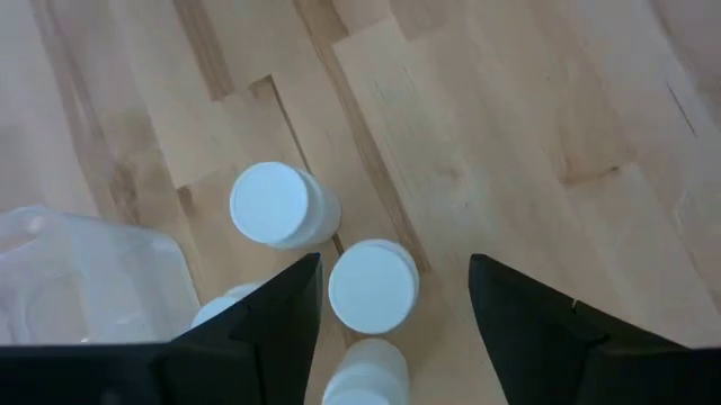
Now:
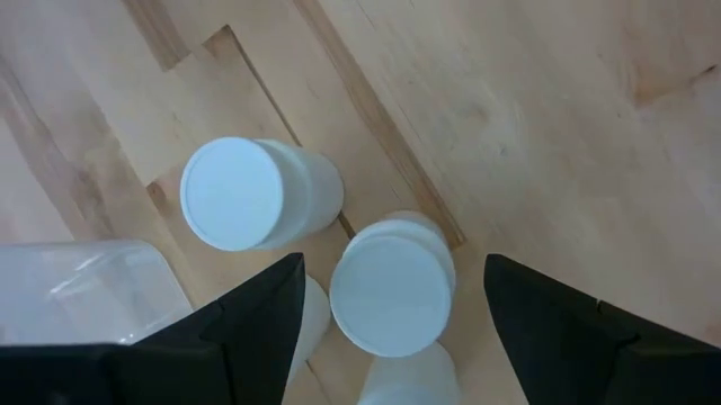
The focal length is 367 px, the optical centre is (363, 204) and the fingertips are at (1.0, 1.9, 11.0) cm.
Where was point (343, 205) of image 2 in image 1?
[338, 227]
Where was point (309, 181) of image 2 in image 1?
[322, 203]
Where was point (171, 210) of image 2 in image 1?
[196, 211]
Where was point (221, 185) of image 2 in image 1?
[263, 194]
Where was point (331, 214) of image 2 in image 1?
[330, 231]
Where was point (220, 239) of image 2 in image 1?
[254, 231]
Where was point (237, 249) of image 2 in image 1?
[266, 241]
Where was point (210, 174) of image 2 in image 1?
[256, 186]
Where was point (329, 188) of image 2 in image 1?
[332, 211]
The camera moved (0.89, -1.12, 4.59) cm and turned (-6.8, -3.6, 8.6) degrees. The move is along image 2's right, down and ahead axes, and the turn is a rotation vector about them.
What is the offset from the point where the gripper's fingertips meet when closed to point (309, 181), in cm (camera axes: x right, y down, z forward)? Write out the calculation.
Match in image 1: (322, 203)
Lens distortion: small
Without the rotation = (322, 203) rotated by (6.8, 3.6, -8.6) degrees = (342, 164)
Shift in x = 342 - 309 = 33 px
Pixels from centre = 342 - 363 = -21 px
Depth = (focal length * move right - pixels from centre * move ahead) / shift = (367 * 0.89 - (-21) * 4.59) / 33 = (326.63 - (-96.39)) / 33 = 423.02 / 33 = 12.8 cm
Right of the camera = (x - centre x) * depth / focal length = (309 - 363) * 12.8 / 367 = -1.9 cm
Down from the camera = (y - centre y) * depth / focal length = (181 - 204) * 12.8 / 367 = -0.8 cm
From the fingertips = (right, down, depth) - fingertips = (-1.9, -0.8, 12.8) - (1.0, 1.9, 11.0) = (-2.9, -2.7, 1.8) cm
Between the fingers? no
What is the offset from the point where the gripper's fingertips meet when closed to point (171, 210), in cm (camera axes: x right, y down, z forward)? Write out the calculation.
Match in image 1: (196, 211)
Lens distortion: small
Without the rotation = (196, 211) rotated by (6.8, 3.6, -8.6) degrees = (223, 191)
Shift in x = 223 - 171 = 52 px
Pixels from centre = 223 - 363 = -140 px
Depth = (focal length * move right - pixels from centre * move ahead) / shift = (367 * 0.89 - (-140) * 4.59) / 52 = (326.63 - (-642.6)) / 52 = 969.23 / 52 = 18.6 cm
Right of the camera = (x - centre x) * depth / focal length = (171 - 363) * 18.6 / 367 = -9.7 cm
Down from the camera = (y - centre y) * depth / focal length = (210 - 204) * 18.6 / 367 = 0.3 cm
From the fingertips = (right, down, depth) - fingertips = (-9.7, 0.3, 18.6) - (1.0, 1.9, 11.0) = (-10.7, -1.6, 7.6) cm
Between the fingers? no
